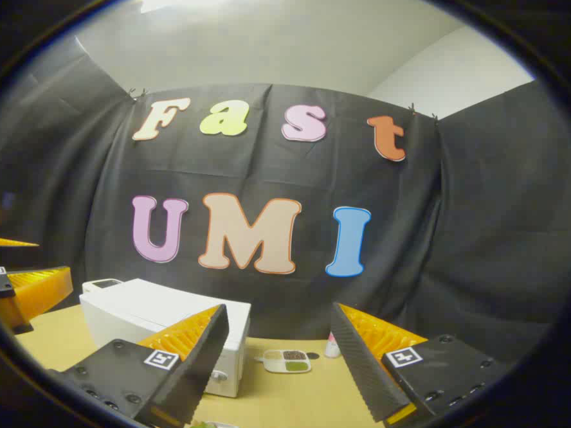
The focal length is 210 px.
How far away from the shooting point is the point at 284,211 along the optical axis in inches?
29.11

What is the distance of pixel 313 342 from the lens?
0.69m

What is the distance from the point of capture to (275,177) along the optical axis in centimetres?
75.5

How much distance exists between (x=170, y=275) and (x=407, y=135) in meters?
1.27

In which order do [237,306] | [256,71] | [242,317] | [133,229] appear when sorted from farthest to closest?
[256,71], [133,229], [237,306], [242,317]

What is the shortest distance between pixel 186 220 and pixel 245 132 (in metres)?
0.47

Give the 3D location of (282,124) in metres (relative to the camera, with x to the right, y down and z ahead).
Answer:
(-0.010, -0.430, 0.788)

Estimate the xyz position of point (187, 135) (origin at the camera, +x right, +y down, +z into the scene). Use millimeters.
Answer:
(-425, -392, 760)

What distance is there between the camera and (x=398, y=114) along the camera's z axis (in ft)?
2.68

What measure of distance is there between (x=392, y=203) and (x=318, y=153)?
38.7cm

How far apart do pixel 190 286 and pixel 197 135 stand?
0.71 meters

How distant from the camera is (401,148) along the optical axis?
0.78m

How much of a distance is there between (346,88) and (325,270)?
6.566ft

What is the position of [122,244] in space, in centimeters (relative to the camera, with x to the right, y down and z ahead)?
(-71.2, 14.5, 67.3)

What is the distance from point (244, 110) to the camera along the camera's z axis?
31.16 inches

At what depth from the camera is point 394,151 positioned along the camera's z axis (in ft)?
2.56

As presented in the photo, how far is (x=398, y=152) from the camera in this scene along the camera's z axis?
30.66 inches

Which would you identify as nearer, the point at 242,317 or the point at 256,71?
the point at 242,317

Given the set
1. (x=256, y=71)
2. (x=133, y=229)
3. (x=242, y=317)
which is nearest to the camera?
(x=242, y=317)

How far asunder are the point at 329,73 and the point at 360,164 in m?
1.49

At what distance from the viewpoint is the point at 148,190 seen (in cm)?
71.5

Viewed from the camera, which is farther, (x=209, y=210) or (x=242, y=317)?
(x=209, y=210)

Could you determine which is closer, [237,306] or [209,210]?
[237,306]
